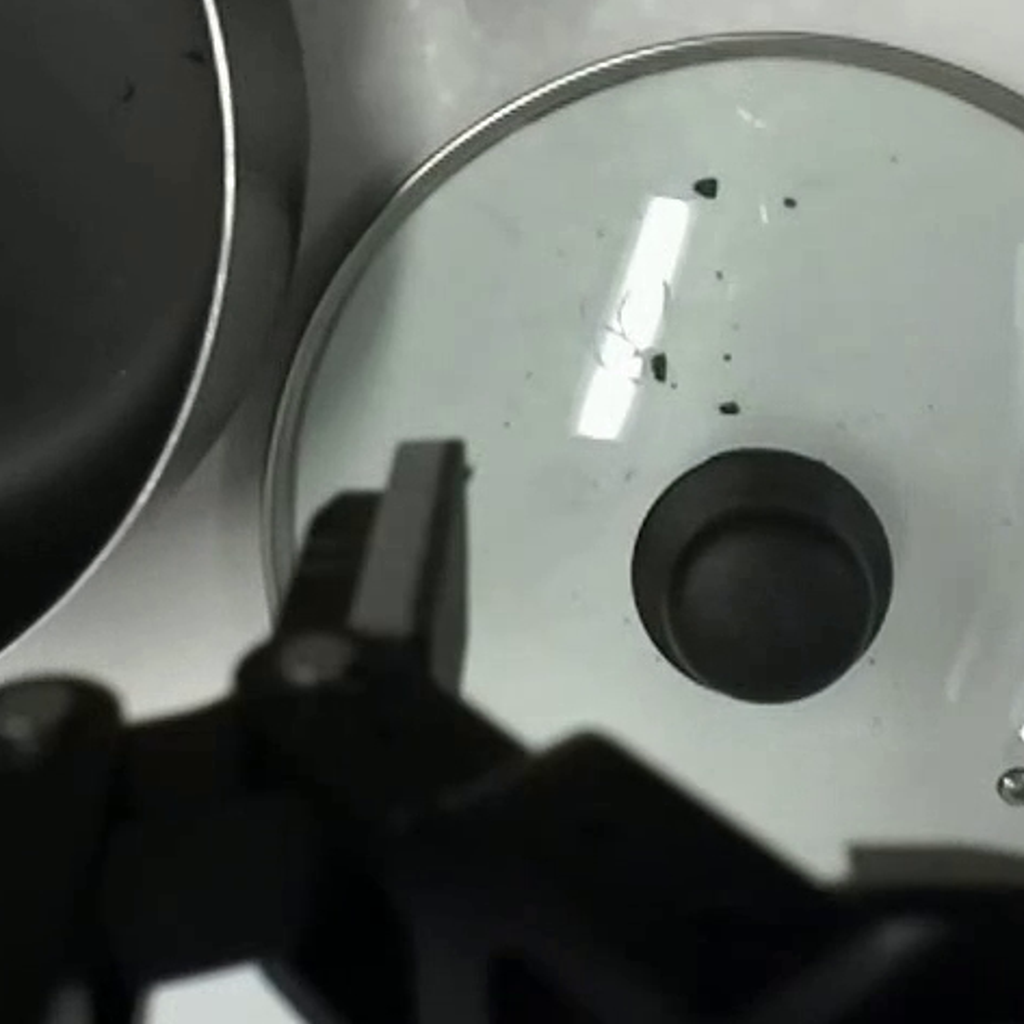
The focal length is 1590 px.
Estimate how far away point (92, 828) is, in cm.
9.7
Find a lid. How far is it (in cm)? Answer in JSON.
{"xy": [799, 321], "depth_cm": 39.6}
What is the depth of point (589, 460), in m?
0.405
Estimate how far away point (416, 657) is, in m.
0.119
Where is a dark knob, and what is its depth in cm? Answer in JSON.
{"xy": [760, 553], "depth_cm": 37.1}
